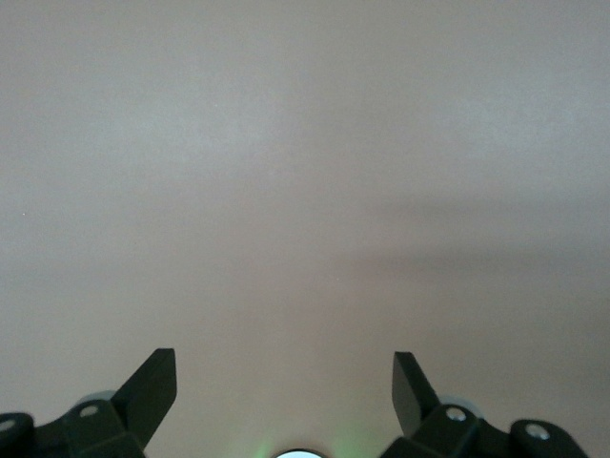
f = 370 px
(1) Give the depth of pixel (364, 260) relative to the camera.
Options: 95.9 cm | 40.5 cm | 62.4 cm
Solution: 62.4 cm
(2) In this picture, how far from the camera is pixel (48, 17)?
Options: 38.7 cm | 57.0 cm | 123.2 cm | 83.8 cm
Solution: 57.0 cm
(3) So how far away from us is pixel (591, 112) in this picture?
Options: 29.6 cm | 15.4 cm | 56.8 cm
Solution: 56.8 cm
